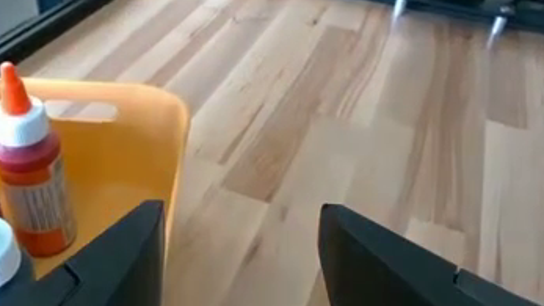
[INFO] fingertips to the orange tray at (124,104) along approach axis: 8.2 inches.
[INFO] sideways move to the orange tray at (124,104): Left: 2.4 inches.
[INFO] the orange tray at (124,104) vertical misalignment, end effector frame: Down: 1.2 inches.
